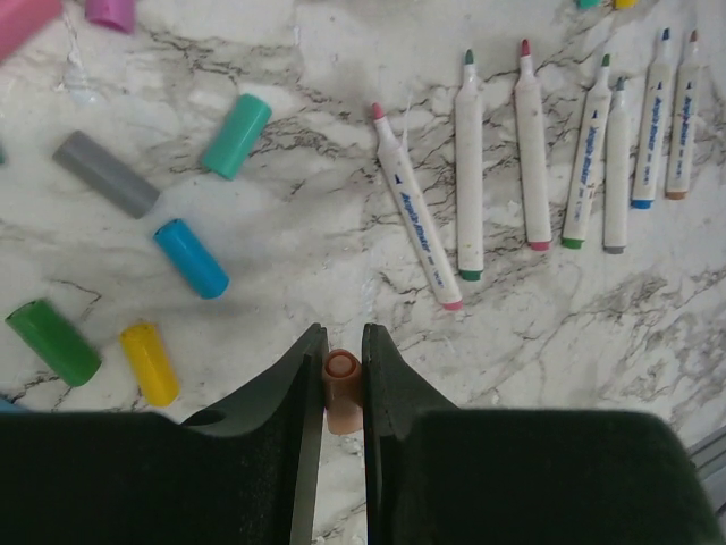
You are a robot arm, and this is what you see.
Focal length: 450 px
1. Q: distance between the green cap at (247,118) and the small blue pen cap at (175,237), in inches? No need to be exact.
roughly 2 in
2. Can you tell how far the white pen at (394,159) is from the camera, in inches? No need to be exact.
8 in.
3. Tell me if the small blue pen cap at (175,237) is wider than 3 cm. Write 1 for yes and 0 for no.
0
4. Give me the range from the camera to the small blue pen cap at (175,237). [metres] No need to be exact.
I'd say 0.16 m.
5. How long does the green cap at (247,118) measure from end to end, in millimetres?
It's about 31 mm long.
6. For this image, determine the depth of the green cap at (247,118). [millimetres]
It's about 159 mm away.
